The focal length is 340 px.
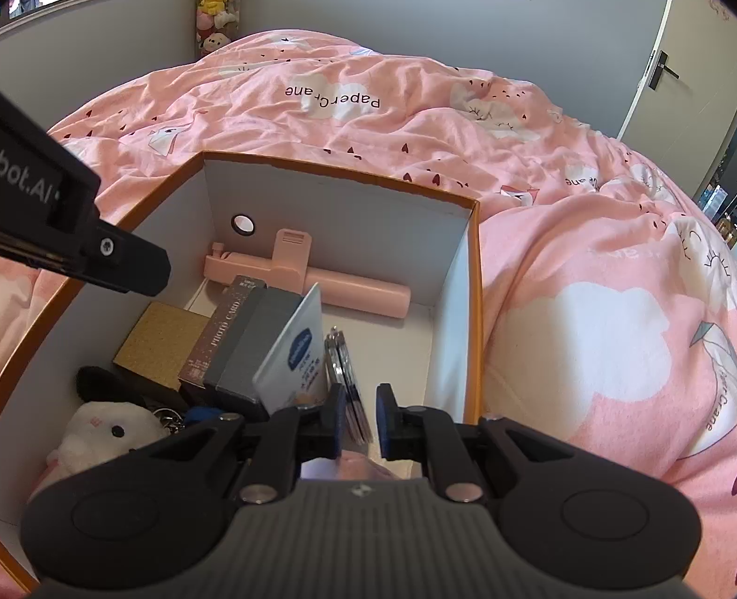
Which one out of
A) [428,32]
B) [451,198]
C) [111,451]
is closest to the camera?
[111,451]

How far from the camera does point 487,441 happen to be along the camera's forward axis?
77 millimetres

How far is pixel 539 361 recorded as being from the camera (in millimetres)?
189

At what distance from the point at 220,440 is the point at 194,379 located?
0.12 meters

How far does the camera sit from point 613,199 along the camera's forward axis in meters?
0.37

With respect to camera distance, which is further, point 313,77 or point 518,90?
point 518,90

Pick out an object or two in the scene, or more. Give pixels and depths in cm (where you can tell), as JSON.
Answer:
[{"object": "white plush toy", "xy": [105, 434], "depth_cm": 13.3}, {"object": "pink selfie stick", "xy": [312, 282]}, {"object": "white packet", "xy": [293, 354]}, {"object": "dark grey box", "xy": [256, 340], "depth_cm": 18.0}, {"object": "gold box", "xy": [157, 340], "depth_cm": 20.0}, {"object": "brown card box", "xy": [223, 326], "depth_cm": 20.2}]

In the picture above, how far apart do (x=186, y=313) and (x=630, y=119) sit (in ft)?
7.14

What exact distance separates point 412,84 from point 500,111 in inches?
9.11

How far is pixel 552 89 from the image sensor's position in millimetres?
1470

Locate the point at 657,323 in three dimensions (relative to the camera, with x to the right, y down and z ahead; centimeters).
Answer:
(17.8, 1.3, 16.1)

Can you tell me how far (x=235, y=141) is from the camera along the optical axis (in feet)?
1.33

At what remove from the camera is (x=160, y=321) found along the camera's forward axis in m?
0.21

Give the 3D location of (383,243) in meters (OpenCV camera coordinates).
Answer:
(0.011, -0.043, 0.265)

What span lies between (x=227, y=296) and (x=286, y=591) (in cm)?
20.6

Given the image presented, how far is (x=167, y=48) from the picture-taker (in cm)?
134.5

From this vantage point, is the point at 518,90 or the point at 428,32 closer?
the point at 518,90

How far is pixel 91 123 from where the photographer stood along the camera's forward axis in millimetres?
422
